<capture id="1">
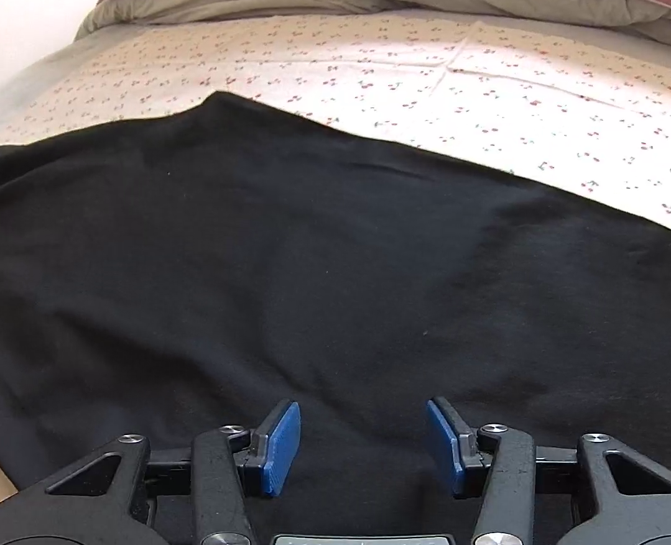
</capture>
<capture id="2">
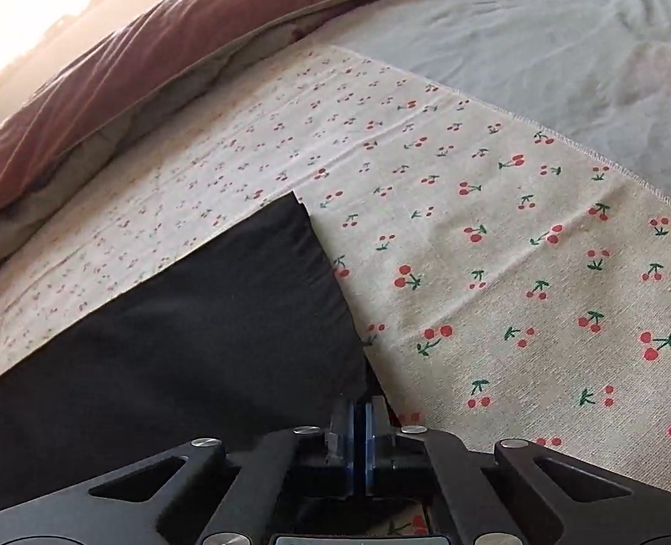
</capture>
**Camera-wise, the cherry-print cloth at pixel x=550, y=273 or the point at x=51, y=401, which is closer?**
the cherry-print cloth at pixel x=550, y=273

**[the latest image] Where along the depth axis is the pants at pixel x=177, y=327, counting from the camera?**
284 millimetres

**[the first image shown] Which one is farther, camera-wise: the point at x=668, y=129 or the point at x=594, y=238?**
the point at x=668, y=129

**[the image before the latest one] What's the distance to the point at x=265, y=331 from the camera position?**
224 millimetres

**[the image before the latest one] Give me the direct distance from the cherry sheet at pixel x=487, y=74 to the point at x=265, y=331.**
328 millimetres

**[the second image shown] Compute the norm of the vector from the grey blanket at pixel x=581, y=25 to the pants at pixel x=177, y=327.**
422 millimetres

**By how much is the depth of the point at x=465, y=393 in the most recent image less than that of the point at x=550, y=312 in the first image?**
34 millimetres

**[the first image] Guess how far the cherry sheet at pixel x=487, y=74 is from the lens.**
395 millimetres

